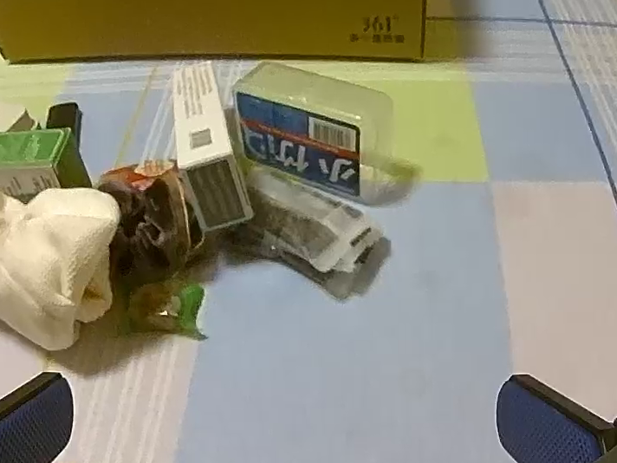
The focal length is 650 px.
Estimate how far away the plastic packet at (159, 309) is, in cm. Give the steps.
Real span ≈ 3.6 cm
Endpoints: (128, 309), (199, 309)
Apparent span = 199 − 128 = 71 px
Distance = focal length × real span / apparent span = 650 × 3.6 / 71 = 33.0 cm
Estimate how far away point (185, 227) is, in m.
0.319
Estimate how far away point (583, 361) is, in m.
0.279
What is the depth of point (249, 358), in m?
0.302
